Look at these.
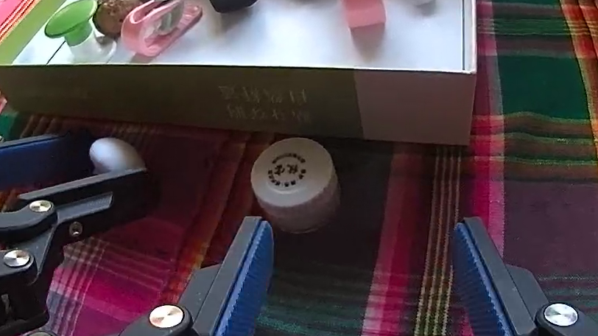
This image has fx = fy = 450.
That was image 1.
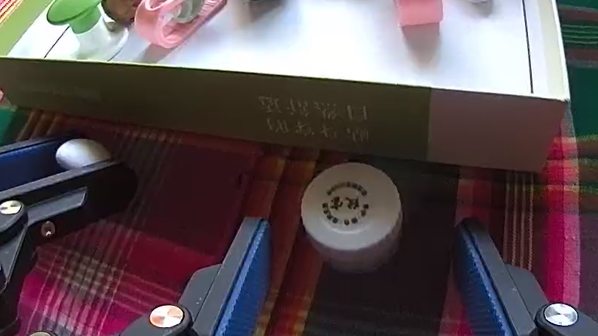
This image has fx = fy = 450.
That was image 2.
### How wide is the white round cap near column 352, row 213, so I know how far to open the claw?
3 cm

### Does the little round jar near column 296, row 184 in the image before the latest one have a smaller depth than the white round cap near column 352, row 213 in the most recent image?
No

